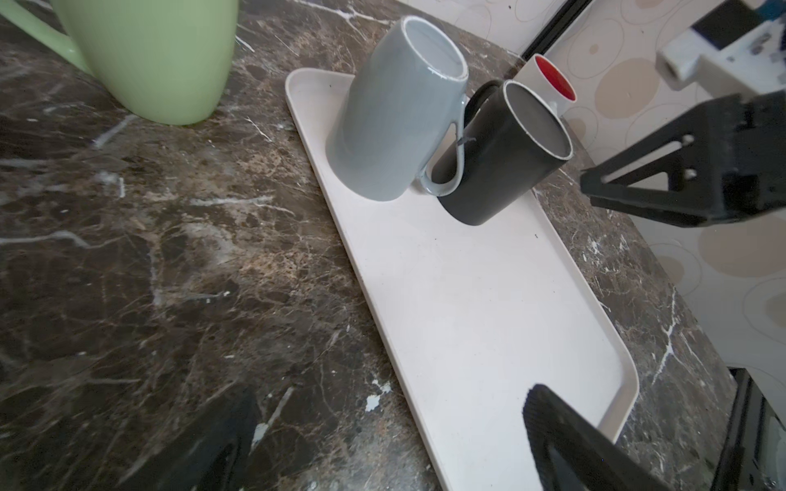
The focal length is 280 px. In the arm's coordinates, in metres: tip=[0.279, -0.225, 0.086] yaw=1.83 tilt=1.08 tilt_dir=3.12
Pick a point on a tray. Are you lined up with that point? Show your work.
Tray: pixel (489, 316)
Where the gripper would land, going straight down: (321, 414)
Offset right in the image ≈ 0.140 m
Offset up in the image ≈ 0.071 m
Image right, in the arm's axes = (cos(yaw), sin(yaw)) = (cos(1.83), sin(1.83)) = (-0.256, 0.967)
Image up, in the arm's axes = (-sin(yaw), cos(yaw)) = (-0.967, -0.256)
Move = offset right × image right + offset up × image up = 0.140 × (-0.256, 0.967) + 0.071 × (-0.967, -0.256) = (-0.104, 0.117) m
Goal = tip + move = (0.279, -0.225) + (-0.104, 0.117) = (0.175, -0.108) m
Length of the move = √((-0.104)² + 0.117²) = 0.157 m
Lined up (within 0.02 m)? 0.157 ≥ 0.02, so no
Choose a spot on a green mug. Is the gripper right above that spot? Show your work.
Green mug: pixel (156, 48)
Where the gripper would land, going straight down: (321, 414)
Offset right in the image ≈ -0.118 m
Offset up in the image ≈ 0.145 m
Image right, in the arm's axes = (cos(yaw), sin(yaw)) = (cos(1.83), sin(1.83)) = (-0.256, 0.967)
Image up, in the arm's axes = (-sin(yaw), cos(yaw)) = (-0.967, -0.256)
Move = offset right × image right + offset up × image up = -0.118 × (-0.256, 0.967) + 0.145 × (-0.967, -0.256) = (-0.110, -0.151) m
Goal = tip + move = (0.279, -0.225) + (-0.110, -0.151) = (0.169, -0.376) m
Length of the move = √((-0.110)² + (-0.151)²) = 0.187 m
Lined up (within 0.02 m)? 0.187 ≥ 0.02, so no
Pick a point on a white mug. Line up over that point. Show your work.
White mug: pixel (538, 75)
Where the gripper would land, going straight down: (321, 414)
Offset right in the image ≈ 0.217 m
Offset up in the image ≈ 0.354 m
Image right, in the arm's axes = (cos(yaw), sin(yaw)) = (cos(1.83), sin(1.83)) = (-0.256, 0.967)
Image up, in the arm's axes = (-sin(yaw), cos(yaw)) = (-0.967, -0.256)
Move = offset right × image right + offset up × image up = 0.217 × (-0.256, 0.967) + 0.354 × (-0.967, -0.256) = (-0.398, 0.119) m
Goal = tip + move = (0.279, -0.225) + (-0.398, 0.119) = (-0.119, -0.106) m
Length of the move = √((-0.398)² + 0.119²) = 0.415 m
Lined up already (within 0.02 m)? 0.415 ≥ 0.02, so no
